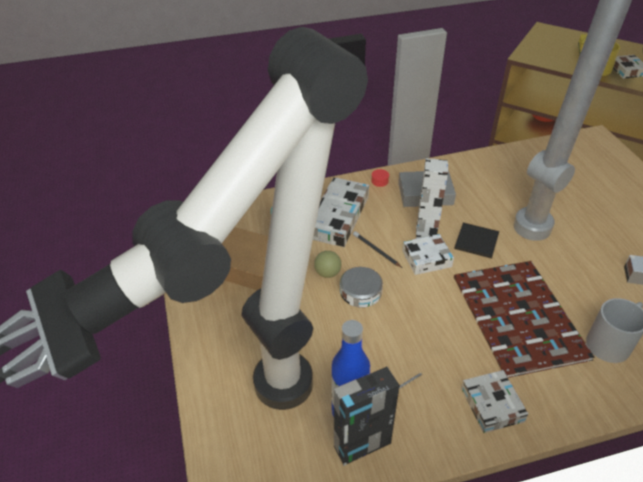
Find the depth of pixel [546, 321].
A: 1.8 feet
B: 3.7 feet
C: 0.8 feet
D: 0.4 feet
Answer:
B
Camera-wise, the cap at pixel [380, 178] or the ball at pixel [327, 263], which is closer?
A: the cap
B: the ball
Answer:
B
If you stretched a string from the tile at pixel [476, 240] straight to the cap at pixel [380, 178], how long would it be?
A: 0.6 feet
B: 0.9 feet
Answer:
B
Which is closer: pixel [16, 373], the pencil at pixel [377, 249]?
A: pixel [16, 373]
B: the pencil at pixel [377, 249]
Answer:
A
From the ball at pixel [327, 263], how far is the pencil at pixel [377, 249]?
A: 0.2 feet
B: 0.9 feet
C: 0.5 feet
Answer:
C
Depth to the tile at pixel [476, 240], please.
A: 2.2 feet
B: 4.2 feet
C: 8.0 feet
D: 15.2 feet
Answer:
B
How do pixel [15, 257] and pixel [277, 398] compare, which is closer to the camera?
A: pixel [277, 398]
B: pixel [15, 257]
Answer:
A
